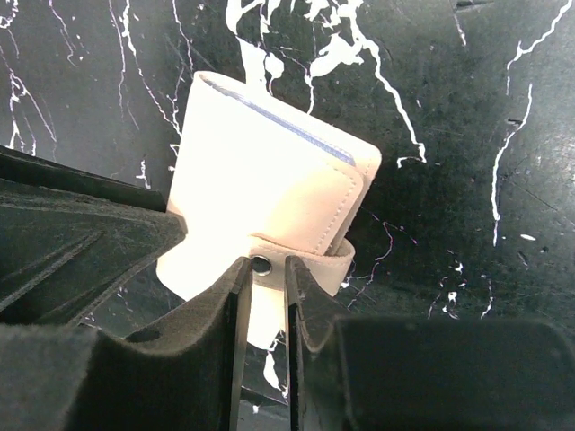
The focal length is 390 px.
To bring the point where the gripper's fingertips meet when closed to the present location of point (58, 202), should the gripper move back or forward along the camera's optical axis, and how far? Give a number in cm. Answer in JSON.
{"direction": "back", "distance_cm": 2.3}

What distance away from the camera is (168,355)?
50 mm

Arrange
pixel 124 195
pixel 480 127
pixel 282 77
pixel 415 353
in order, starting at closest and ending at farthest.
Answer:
pixel 415 353, pixel 480 127, pixel 282 77, pixel 124 195

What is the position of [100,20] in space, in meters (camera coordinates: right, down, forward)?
(-0.081, -0.084, 0.167)

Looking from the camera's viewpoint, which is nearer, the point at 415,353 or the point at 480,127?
the point at 415,353

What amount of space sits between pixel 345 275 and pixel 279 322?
39 millimetres

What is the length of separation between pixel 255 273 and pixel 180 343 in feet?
0.314

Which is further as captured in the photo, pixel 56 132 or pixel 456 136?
pixel 56 132

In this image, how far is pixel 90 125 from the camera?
0.197m

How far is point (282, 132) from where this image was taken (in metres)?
0.138

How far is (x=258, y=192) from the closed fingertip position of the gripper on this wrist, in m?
0.028

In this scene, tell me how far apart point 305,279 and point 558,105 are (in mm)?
89

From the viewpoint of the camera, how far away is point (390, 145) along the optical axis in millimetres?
138

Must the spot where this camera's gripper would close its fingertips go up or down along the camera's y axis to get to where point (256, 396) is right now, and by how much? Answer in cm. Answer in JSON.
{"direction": "down", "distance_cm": 9.3}

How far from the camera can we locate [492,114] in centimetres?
12.0

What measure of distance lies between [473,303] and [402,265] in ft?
0.100

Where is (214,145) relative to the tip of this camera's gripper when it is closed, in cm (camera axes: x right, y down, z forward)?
(-2.0, -4.6, 0.1)

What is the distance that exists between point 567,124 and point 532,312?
6.9cm

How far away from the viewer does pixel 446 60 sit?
120mm

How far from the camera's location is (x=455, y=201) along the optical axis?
13.6 cm

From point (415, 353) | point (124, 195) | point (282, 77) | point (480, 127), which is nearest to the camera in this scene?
point (415, 353)

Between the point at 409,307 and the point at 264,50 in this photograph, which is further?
the point at 409,307

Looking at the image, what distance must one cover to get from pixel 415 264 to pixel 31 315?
0.469 feet

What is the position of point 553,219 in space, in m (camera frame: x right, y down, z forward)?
(0.086, 0.001, 0.125)

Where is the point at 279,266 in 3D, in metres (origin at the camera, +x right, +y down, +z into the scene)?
(-0.003, 0.020, 0.157)

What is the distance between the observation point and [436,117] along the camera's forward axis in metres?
0.128

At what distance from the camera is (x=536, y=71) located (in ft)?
0.365
